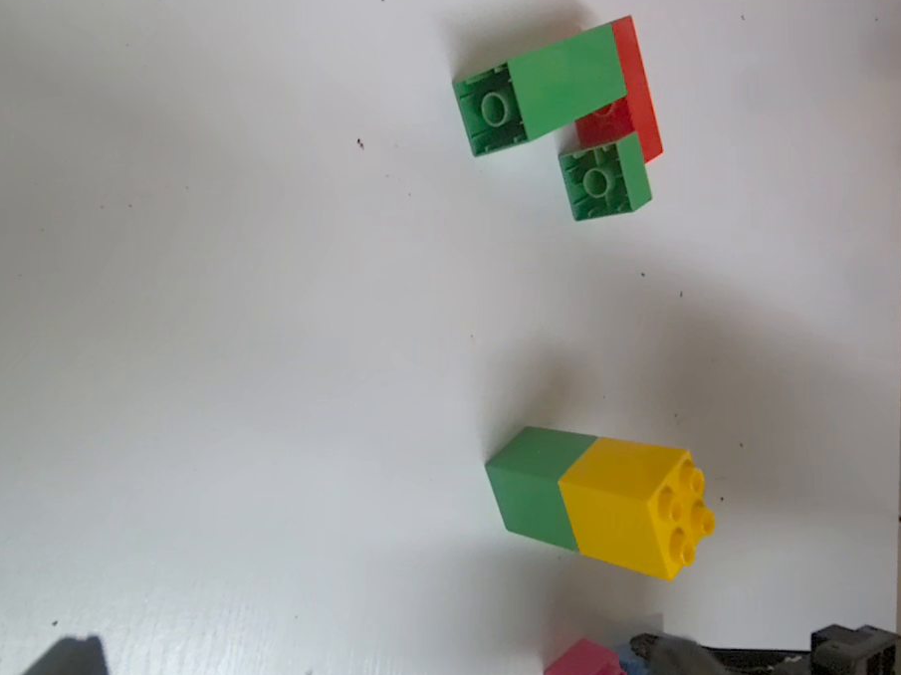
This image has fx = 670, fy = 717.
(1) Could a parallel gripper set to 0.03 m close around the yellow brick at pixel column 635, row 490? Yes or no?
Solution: no
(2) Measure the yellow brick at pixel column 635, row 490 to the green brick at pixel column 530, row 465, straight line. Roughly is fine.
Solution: about 0.05 m
